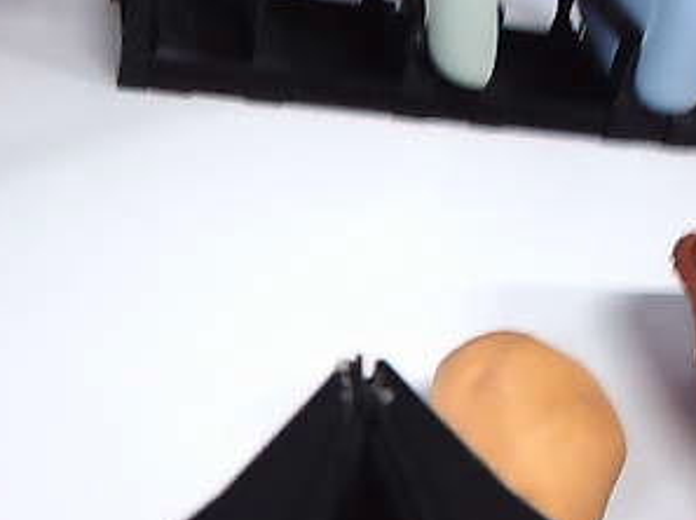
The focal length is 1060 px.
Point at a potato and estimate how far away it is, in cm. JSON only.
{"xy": [535, 422], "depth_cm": 36.3}
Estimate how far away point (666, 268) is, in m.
0.58
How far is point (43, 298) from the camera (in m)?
0.44
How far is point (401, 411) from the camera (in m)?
0.11
